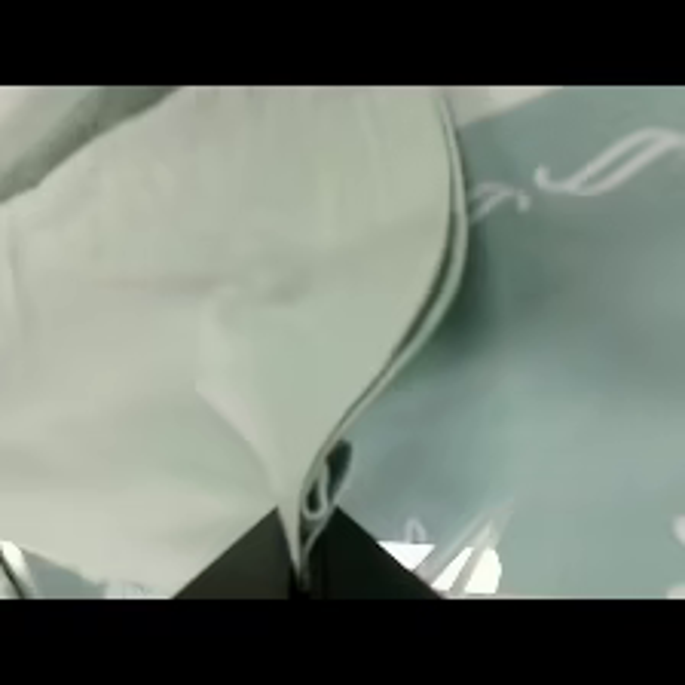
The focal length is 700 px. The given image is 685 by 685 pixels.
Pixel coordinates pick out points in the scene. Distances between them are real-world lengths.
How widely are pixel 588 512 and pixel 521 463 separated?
21 mm

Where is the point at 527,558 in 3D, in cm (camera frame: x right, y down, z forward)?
(6.9, 5.3, 21.0)

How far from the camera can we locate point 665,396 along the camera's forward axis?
0.17 m

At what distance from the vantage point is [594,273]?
16.4 cm

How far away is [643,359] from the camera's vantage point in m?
0.17

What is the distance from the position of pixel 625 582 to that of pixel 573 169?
0.11m

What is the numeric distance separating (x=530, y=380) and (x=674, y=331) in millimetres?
38

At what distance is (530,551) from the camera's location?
0.21 metres

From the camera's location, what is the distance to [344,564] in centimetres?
14.7

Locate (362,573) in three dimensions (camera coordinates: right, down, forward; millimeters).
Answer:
(13, 39, 142)

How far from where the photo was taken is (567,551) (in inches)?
7.89

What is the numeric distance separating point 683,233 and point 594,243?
0.72 inches

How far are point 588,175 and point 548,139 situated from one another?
1.2 cm

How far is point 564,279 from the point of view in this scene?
6.68 inches

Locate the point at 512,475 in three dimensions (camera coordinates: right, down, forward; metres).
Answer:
(0.062, 0.027, 0.203)

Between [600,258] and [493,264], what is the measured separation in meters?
0.03

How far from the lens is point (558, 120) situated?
15.6cm

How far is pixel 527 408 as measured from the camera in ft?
0.63
